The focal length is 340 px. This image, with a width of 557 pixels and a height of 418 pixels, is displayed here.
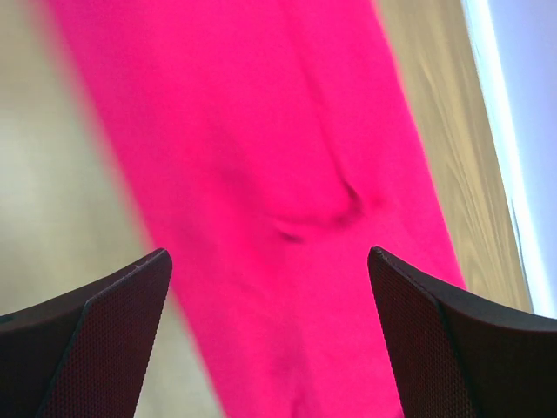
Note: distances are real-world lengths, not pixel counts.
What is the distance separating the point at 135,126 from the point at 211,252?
0.351 ft

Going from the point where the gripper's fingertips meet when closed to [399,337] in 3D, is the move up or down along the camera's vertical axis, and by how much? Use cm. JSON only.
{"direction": "down", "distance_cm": 2.2}

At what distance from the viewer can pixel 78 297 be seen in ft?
0.302

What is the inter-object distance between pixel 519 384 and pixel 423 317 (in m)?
0.035

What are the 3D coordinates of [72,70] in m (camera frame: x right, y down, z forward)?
(-0.148, -0.100, 0.239)

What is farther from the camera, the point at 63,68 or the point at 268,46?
the point at 268,46

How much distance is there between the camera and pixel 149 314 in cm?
12.4

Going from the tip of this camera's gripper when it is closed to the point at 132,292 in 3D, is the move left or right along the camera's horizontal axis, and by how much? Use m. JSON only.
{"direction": "left", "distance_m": 0.043}

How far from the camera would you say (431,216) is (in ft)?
1.021

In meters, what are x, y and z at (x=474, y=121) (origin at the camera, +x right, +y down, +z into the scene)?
(0.196, -0.090, 0.343)

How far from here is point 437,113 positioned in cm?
32.9

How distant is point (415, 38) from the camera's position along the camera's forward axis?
326 mm

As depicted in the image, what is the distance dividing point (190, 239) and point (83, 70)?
142 millimetres

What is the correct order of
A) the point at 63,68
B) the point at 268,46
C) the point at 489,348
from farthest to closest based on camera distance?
the point at 268,46 → the point at 63,68 → the point at 489,348

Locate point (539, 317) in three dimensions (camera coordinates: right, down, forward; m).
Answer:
(0.057, 0.023, 0.074)

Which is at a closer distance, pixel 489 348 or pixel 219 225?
pixel 489 348

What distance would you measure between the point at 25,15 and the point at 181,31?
103mm

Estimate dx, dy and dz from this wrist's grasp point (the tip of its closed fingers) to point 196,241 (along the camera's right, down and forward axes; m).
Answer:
(-0.057, 0.003, 0.105)

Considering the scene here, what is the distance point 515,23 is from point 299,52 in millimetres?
226

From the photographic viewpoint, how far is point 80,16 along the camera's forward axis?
240mm

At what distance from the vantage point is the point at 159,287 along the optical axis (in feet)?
0.445

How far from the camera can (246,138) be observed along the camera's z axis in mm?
270

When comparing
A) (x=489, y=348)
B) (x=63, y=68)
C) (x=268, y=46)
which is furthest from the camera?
(x=268, y=46)

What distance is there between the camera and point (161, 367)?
0.248 m

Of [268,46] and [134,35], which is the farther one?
[268,46]

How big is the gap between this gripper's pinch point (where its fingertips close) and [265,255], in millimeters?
121

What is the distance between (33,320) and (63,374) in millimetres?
14
